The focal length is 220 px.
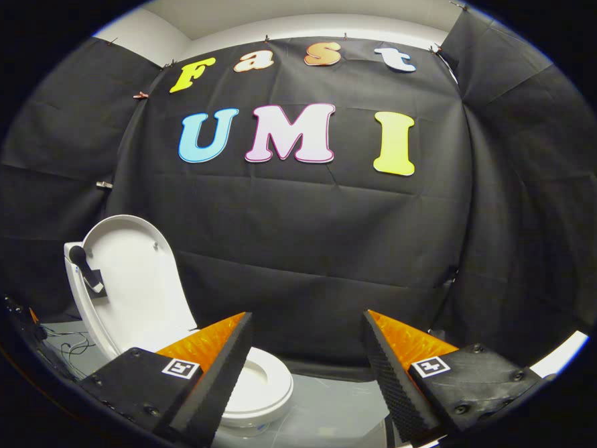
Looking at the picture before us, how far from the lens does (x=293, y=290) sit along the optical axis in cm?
76.7

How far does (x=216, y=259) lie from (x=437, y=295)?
0.873 meters

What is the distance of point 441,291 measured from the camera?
2.099 ft

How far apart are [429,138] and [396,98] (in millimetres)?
275

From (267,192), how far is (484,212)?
2.671 ft

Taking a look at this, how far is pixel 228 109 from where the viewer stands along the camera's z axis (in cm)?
93.3

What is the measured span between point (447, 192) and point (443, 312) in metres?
0.514

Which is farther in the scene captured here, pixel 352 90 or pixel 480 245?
pixel 352 90

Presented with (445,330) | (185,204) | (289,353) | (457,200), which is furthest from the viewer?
(185,204)

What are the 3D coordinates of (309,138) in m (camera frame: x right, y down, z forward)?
(0.039, -0.393, 0.820)

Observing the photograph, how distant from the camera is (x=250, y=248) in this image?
2.682 feet

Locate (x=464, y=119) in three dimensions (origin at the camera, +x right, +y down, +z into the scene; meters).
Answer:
(0.765, -0.574, 0.688)

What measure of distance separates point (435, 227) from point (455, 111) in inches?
26.72

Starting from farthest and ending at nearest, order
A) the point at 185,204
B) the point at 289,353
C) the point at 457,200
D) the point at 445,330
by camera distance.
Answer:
the point at 185,204
the point at 289,353
the point at 457,200
the point at 445,330

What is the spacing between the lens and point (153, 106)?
1.094 metres

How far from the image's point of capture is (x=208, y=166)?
0.906 m

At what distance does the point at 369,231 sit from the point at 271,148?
53.9 centimetres

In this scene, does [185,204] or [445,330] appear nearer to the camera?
[445,330]

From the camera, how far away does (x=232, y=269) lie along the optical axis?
82.5 centimetres

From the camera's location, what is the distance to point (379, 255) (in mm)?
713

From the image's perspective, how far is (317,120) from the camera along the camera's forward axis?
32.43 inches

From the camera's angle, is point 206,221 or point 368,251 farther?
point 206,221

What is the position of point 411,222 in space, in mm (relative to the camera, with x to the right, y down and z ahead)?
(394, -8, 699)
